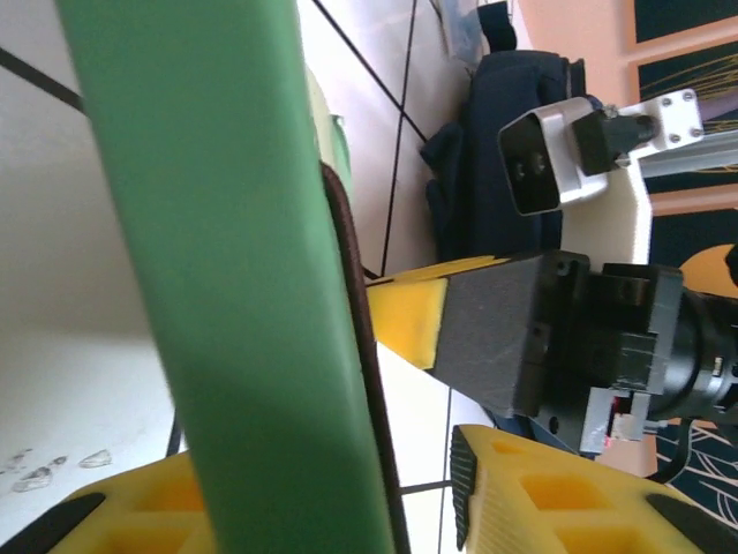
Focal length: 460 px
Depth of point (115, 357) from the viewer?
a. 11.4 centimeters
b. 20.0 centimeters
a.
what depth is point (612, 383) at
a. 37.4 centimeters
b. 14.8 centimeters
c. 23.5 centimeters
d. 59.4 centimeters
b.
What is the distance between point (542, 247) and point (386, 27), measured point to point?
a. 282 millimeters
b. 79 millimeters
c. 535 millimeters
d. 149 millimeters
d.
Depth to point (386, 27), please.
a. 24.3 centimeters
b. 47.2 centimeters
a.
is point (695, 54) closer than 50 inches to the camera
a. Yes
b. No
a.
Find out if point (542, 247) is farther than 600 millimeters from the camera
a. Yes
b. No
b.
